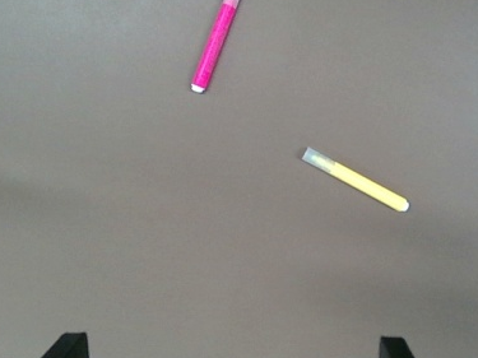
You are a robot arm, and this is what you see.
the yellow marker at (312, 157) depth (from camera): 56.0 cm
